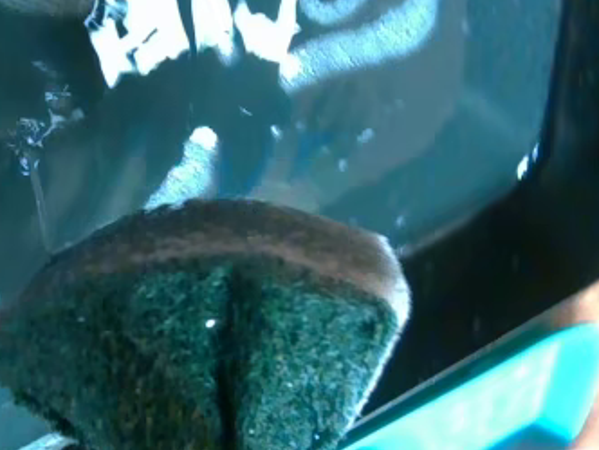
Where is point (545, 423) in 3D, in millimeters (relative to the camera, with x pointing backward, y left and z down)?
(-349, -137, 112)

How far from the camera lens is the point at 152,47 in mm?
112

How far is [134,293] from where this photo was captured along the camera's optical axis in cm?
6.8

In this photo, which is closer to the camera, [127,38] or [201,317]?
[201,317]

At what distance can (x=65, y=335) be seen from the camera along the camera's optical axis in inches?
2.69

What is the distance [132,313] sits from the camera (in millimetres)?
67

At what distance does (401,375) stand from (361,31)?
0.090 metres

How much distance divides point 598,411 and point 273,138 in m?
0.353

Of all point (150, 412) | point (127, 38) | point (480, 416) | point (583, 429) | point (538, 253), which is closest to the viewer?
point (150, 412)

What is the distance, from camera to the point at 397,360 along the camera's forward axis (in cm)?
16.8

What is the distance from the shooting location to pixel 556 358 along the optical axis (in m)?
0.302

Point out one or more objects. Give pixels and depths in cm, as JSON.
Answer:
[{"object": "dark-green scouring sponge", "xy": [204, 360], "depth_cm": 6.8}]

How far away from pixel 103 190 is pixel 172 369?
68mm

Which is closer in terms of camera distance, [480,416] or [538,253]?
[538,253]

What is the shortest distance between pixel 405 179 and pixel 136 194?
0.252 ft

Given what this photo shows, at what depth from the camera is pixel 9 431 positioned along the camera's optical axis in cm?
15.0

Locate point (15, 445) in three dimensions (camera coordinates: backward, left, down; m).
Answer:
(-0.154, 0.081, 0.063)

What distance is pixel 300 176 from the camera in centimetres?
15.0
